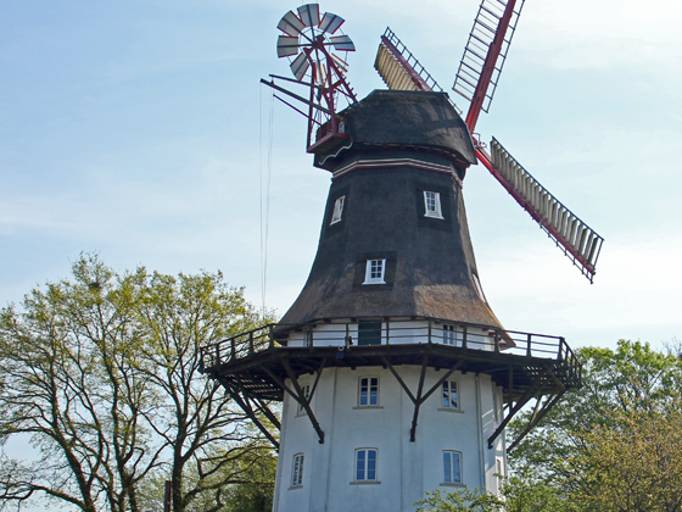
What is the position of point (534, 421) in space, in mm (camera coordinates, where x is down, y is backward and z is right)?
(5230, -27555, 6112)

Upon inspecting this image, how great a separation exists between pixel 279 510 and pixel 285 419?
295 centimetres

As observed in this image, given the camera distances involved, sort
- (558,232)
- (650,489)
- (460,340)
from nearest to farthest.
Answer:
(650,489) → (460,340) → (558,232)

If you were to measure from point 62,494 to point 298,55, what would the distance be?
1764 cm

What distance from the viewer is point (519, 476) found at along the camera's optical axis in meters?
34.5

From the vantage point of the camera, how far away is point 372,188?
30266 mm

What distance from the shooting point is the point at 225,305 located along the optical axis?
3484 centimetres

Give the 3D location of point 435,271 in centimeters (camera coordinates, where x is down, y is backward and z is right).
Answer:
(49, -2862, 307)

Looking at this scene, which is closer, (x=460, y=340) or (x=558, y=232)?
(x=460, y=340)

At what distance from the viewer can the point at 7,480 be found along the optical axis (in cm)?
3171

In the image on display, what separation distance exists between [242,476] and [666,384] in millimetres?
17441

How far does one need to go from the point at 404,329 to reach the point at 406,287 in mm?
1799

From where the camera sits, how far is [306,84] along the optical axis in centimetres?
3177

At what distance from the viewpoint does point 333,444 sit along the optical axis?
26.2 metres

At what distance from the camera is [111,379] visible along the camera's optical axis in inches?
1304

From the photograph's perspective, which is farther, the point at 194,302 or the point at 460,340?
the point at 194,302

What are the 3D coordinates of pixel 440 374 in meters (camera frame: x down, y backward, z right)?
(3.65, -27.01, 3.05)

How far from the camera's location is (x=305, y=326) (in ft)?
90.6

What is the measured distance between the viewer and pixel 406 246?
28.8 meters

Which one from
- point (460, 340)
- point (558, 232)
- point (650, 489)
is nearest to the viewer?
point (650, 489)

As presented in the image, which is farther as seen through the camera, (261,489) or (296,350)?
(261,489)

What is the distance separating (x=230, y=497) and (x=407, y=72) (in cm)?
1894

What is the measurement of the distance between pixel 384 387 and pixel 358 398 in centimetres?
85
